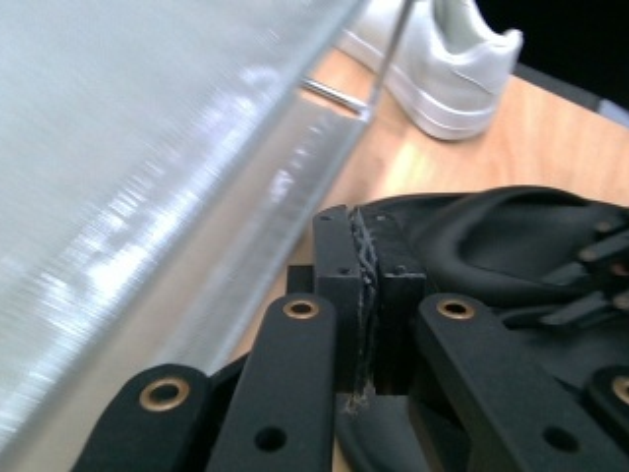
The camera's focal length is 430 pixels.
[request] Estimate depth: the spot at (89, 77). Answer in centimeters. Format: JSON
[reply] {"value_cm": 14.4}
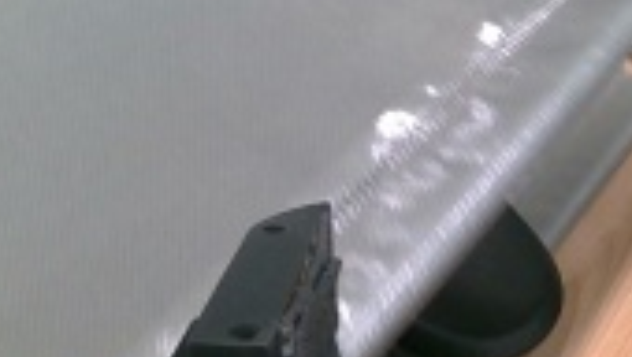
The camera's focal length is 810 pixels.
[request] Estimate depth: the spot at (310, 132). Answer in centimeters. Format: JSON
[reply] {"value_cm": 18.3}
